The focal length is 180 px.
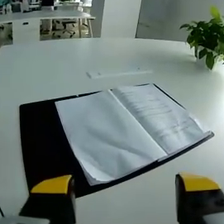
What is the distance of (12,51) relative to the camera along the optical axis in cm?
83.2

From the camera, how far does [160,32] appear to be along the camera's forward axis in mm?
3232

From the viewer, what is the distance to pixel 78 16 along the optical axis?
2263mm

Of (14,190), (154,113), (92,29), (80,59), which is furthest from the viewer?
(92,29)

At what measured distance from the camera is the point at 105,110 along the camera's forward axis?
48.7 centimetres

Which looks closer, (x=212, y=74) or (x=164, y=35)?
(x=212, y=74)

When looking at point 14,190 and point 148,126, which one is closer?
point 14,190

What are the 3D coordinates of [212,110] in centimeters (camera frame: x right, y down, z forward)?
(35.5, 0.3, 54.9)

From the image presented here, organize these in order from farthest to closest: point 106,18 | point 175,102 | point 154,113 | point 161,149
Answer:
point 106,18 > point 175,102 > point 154,113 > point 161,149

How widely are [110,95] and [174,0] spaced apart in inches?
125.71

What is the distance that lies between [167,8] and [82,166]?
3.503 metres

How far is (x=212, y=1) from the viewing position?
202.7cm

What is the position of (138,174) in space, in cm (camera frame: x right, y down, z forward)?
(5.2, 13.0, 33.9)

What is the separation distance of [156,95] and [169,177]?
1.049ft

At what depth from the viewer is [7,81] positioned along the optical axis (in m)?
0.578

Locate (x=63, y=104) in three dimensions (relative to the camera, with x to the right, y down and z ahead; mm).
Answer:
(-141, -20, 499)

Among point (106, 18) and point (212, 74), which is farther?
point (106, 18)

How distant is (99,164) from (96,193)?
2.66 inches

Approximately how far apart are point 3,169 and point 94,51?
779 millimetres

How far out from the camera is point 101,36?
9.444ft

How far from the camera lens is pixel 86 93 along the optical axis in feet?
1.856

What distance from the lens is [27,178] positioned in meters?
0.297

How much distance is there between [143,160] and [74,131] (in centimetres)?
17.6
